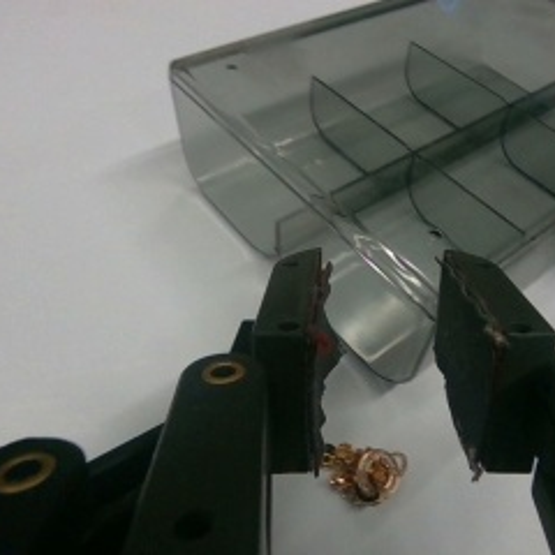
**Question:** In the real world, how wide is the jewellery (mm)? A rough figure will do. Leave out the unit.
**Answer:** 18

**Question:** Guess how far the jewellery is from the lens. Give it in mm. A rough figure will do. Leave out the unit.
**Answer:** 135

